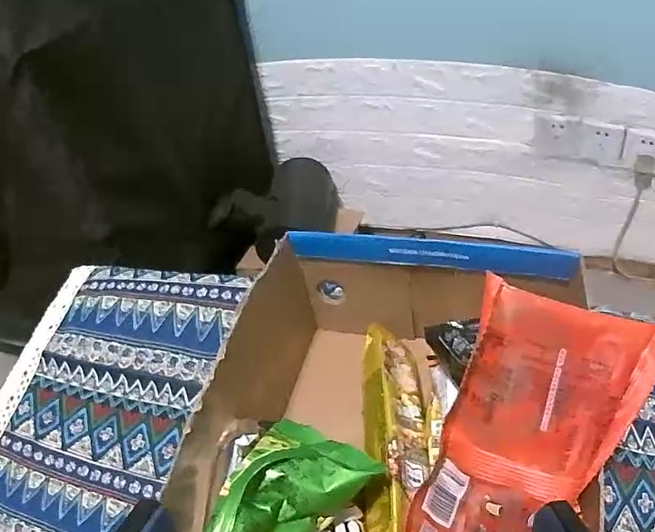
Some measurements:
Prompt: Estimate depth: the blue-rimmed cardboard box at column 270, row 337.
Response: Looks like 38.0 cm.

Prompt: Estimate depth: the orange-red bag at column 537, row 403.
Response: Looks like 20.5 cm.

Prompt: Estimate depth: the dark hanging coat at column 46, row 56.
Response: Looks like 46.1 cm.

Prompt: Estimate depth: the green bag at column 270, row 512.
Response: Looks like 23.8 cm.

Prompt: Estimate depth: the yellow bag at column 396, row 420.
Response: Looks like 31.7 cm.

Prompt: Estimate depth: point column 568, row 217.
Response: Looks like 94.7 cm.

